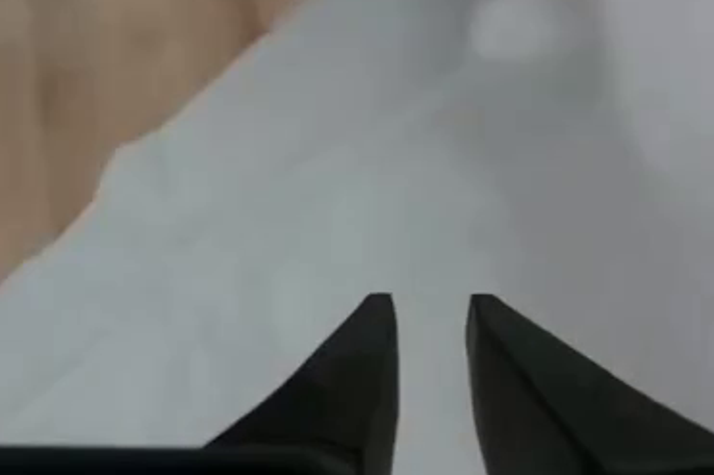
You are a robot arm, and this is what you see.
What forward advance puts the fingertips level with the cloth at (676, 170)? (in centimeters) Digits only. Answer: 9.6
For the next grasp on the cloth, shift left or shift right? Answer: right
